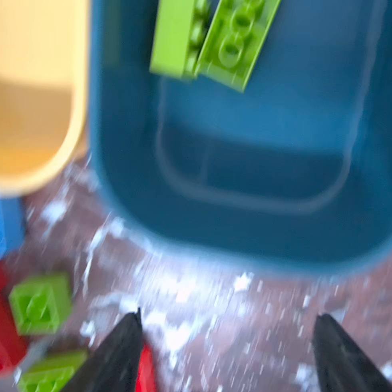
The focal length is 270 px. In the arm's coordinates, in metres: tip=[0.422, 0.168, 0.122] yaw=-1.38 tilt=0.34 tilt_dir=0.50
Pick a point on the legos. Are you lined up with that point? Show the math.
Legos: pixel (239, 21)
Spot straight below the gripper: (229, 263)
Error right in the picture ≈ 0.003 m
Error up in the picture ≈ 0.123 m
Picture right, in the arm's axes = (cos(yaw), sin(yaw)) = (cos(-1.38), sin(-1.38)) = (0.190, -0.982)
Picture up, in the arm's axes = (-sin(yaw), cos(yaw)) = (0.982, 0.190)
Move = error right × picture right + error up × picture up = 0.003 × (0.190, -0.982) + 0.123 × (0.982, 0.190) = (0.121, 0.020) m
Goal = tip + move = (0.422, 0.168) + (0.121, 0.020) = (0.543, 0.188) m
Length of the move = √(0.121² + 0.020²) = 0.123 m
Lined up (within 0.02 m)? 0.123 ≥ 0.02, so no
